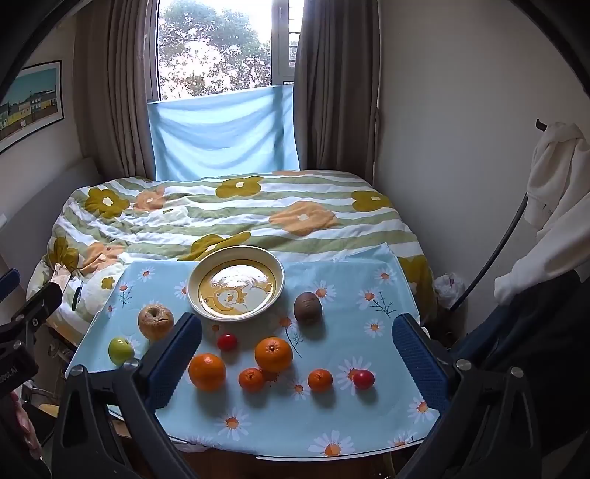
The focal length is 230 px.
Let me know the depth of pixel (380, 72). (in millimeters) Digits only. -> 1052
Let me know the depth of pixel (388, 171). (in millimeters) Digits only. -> 1280
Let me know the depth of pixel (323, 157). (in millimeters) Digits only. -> 1494
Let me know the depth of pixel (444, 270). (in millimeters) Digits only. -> 861
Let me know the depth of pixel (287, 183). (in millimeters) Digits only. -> 1232
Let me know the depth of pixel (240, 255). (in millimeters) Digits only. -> 508
